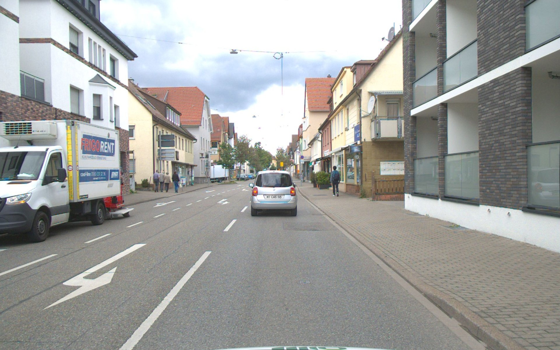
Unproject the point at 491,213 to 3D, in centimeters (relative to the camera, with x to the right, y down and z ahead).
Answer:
(476, 91, 1083)

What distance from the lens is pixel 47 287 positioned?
6.77 meters

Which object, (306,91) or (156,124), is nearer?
(156,124)

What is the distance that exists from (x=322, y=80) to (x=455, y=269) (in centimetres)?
6771

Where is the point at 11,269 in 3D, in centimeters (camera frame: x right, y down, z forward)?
(-488, 166, 842)

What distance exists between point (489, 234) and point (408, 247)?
225 centimetres

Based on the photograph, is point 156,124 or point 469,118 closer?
point 469,118

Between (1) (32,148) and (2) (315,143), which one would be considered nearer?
(1) (32,148)

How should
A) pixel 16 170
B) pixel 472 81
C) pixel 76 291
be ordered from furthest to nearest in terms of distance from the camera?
pixel 16 170
pixel 472 81
pixel 76 291

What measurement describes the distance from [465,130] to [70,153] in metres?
11.2

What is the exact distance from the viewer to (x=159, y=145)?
1637 inches

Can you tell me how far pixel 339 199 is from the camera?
2630cm

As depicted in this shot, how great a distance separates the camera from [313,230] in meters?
13.0

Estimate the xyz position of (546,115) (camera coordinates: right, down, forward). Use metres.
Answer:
(5.65, -1.16, 10.16)

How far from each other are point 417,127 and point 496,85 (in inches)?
261

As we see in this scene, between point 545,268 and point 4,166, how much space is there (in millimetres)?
12718

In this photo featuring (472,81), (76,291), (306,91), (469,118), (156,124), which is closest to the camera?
(76,291)

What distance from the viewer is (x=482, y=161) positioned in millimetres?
11139

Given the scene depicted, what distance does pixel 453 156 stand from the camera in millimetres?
13538

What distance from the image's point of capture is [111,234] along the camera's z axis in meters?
12.9

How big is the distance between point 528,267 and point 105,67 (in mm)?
26860

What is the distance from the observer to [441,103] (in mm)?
13901

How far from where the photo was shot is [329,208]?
20328mm
